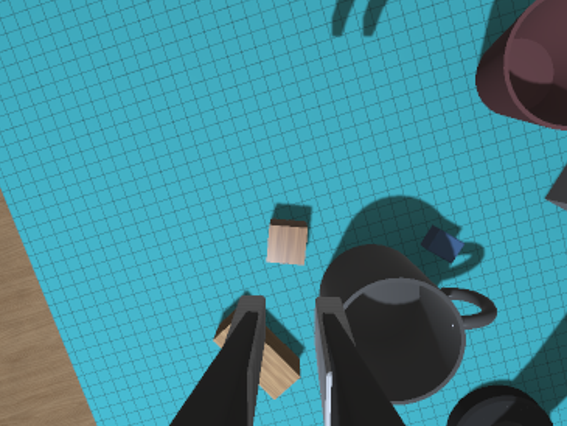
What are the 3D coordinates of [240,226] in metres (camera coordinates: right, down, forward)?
(-0.038, 0.012, 0.377)

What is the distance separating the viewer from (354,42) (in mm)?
352

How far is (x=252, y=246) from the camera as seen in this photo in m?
0.380

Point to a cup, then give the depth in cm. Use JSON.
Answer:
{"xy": [566, 59], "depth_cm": 33.7}

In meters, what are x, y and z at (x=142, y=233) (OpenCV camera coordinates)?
(-0.124, 0.018, 0.379)

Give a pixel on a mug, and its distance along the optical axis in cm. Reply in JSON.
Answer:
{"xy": [403, 319], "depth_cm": 38.5}

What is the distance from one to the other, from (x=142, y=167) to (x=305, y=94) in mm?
151

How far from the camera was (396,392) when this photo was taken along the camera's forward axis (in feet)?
1.010

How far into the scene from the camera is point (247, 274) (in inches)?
15.11

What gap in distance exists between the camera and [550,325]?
1.275ft

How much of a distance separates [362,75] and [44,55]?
0.262 m

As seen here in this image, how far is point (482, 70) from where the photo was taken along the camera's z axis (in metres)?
0.334

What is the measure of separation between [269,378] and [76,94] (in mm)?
287

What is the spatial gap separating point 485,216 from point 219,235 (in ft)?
0.748

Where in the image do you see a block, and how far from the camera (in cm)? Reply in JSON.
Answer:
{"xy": [286, 241], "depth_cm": 34.8}

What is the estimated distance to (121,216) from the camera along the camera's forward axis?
377 mm

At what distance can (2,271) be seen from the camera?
124.4 cm
